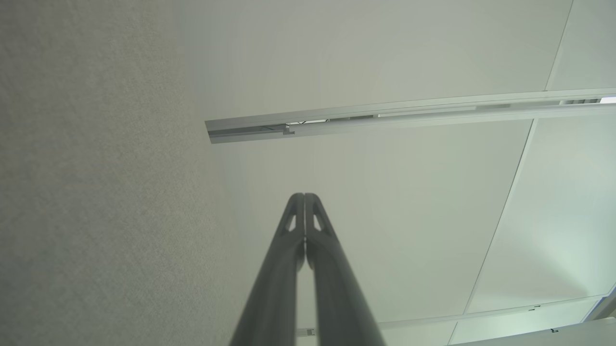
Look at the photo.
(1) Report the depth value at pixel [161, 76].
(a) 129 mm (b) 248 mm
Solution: b
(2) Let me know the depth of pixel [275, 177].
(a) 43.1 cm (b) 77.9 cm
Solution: b
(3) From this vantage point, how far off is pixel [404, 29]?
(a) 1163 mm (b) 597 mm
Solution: b
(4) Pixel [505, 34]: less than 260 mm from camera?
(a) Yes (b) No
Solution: b
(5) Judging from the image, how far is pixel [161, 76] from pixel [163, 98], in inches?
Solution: 1.0 in
